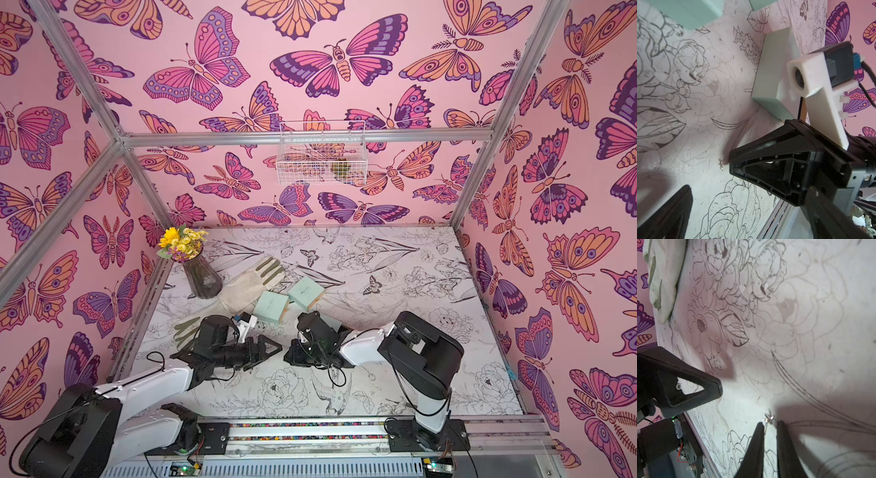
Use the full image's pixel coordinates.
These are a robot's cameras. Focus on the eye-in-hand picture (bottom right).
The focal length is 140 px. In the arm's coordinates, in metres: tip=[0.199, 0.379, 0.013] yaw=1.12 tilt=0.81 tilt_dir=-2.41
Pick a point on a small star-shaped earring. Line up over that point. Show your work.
Small star-shaped earring: at (769, 418)
Where the gripper would land: (777, 425)
Offset right in the picture ≈ -0.008 m
Offset up in the picture ≈ 0.001 m
Picture right, in the arm's axes = (cos(yaw), sin(yaw)) = (cos(1.12), sin(1.12)) = (0.436, 0.900)
Picture up, in the arm's axes = (-sin(yaw), cos(yaw)) = (-0.900, 0.436)
Move = offset right × picture right + offset up × picture up = -0.008 × (0.436, 0.900) + 0.001 × (-0.900, 0.436) = (-0.004, -0.007) m
Target = tip + move = (0.199, 0.379) + (-0.004, -0.007) = (0.195, 0.372) m
Distance to move = √((-0.004)² + (-0.007)²) = 0.008 m
Lined up before the move (within 0.02 m)? 0.008 < 0.02, so yes
